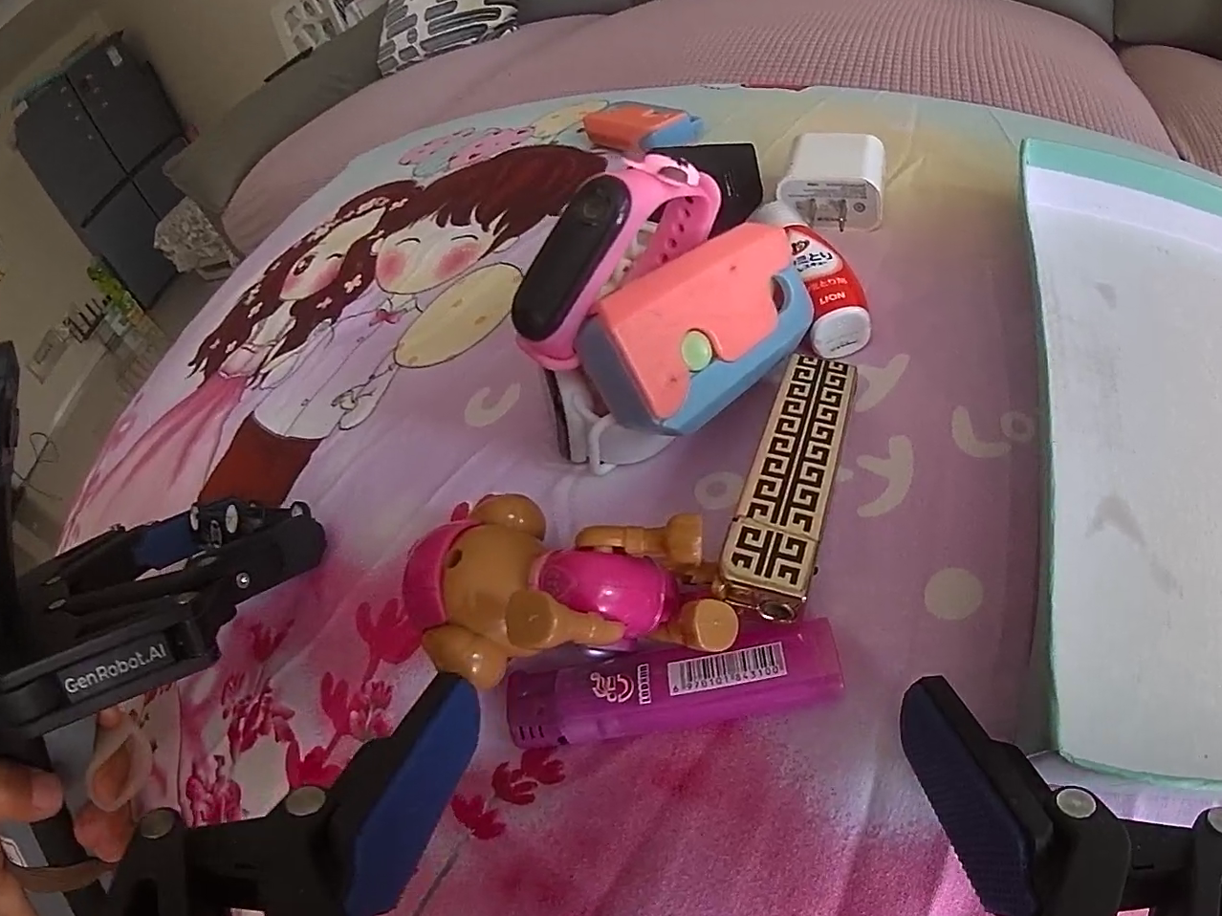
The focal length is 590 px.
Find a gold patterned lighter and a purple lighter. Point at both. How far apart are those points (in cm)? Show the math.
Gold patterned lighter: pixel (790, 482), depth ≈ 14.4 cm
Purple lighter: pixel (675, 688), depth ≈ 12.8 cm
Offset in the image plane ≈ 5.5 cm
Depth offset = 14.4 - 12.8 = 1.6 cm
Distance = √(offset in the image plane² + depth offset²) = √(5.5² + 1.6²) = 5.7 cm
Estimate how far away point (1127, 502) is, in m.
0.126
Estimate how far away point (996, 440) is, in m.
0.149
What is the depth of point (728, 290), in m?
0.145
